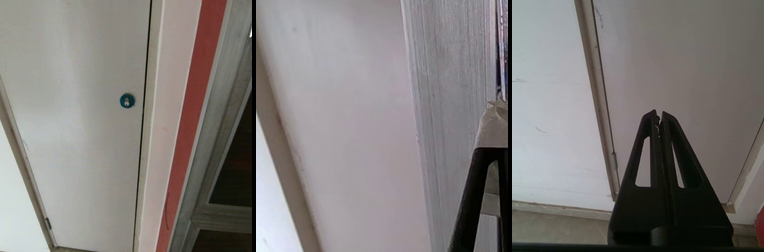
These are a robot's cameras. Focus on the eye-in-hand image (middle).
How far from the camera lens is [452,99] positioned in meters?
0.165

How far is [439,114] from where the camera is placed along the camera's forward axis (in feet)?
0.566

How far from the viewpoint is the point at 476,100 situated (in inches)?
6.21

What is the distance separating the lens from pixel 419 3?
0.154 m
